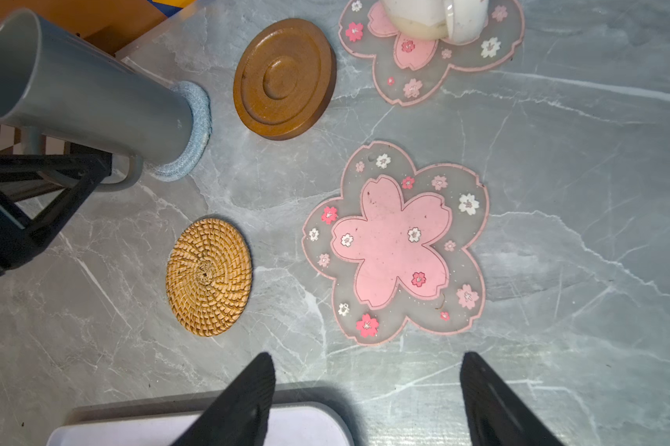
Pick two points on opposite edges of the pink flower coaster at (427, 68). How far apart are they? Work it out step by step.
Actual size ≈ 14.3 cm
Edge pixels: (343, 47), (517, 47)
Size in pixels = 517 − 343 = 174 px
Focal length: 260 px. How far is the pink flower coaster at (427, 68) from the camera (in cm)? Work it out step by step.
Distance = focal length × actual size ÷ size in pixels = 260 × 14.3 ÷ 174 = 21.4 cm
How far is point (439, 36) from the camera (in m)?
0.204
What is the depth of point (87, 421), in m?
0.290
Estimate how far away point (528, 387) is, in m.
0.176
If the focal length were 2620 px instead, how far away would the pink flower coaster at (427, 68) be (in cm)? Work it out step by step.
Distance = focal length × actual size ÷ size in pixels = 2620 × 14.3 ÷ 174 = 215.3 cm
